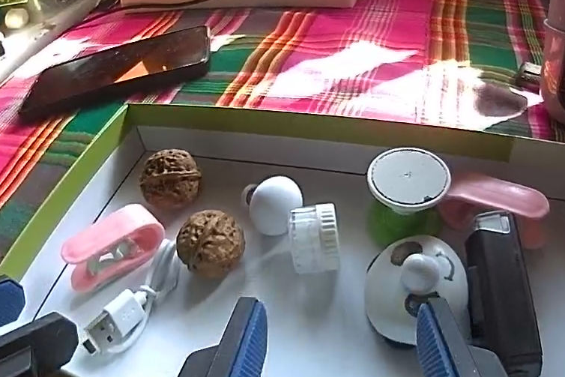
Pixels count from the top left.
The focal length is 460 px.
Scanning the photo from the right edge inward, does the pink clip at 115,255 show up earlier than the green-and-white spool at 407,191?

no

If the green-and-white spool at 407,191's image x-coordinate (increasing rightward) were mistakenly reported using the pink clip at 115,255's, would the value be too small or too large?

too small

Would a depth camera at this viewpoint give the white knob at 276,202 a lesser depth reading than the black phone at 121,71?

yes

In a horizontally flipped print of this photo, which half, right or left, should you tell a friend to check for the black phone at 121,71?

right

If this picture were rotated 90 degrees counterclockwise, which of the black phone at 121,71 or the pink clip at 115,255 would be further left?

the black phone

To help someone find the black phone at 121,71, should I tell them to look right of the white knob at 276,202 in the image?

no

